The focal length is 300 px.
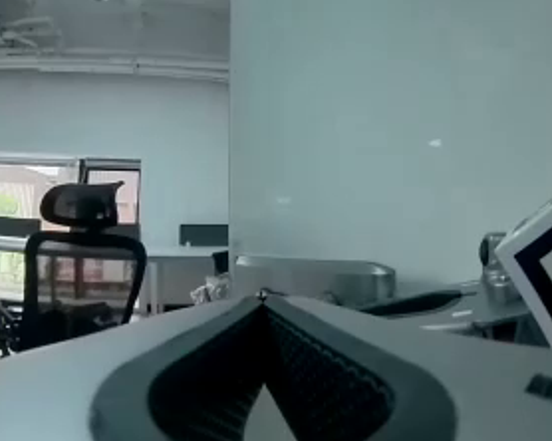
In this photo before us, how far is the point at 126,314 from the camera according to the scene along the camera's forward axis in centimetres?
86.3

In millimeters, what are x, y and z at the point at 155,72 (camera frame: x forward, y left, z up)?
(3194, 1477, 1767)

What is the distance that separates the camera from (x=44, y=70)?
279.8 centimetres

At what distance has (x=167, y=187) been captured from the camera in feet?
11.419

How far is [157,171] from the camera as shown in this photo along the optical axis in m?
3.451

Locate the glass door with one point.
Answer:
[459, 86]

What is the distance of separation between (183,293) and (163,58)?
9.108 ft

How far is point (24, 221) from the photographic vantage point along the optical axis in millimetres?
2923

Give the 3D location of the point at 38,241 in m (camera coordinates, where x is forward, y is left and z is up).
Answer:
(0.929, 0.850, -0.111)

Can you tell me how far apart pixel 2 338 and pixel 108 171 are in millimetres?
2297

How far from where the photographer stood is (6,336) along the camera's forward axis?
1.638 meters

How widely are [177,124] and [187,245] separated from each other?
1.498m

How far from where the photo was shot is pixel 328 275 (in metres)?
0.281

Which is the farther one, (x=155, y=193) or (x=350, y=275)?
(x=155, y=193)

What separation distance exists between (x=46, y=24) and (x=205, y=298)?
12.065ft

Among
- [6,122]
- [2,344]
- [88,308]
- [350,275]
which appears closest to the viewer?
[350,275]

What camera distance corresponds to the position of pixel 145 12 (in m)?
3.096

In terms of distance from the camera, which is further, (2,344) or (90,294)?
(2,344)
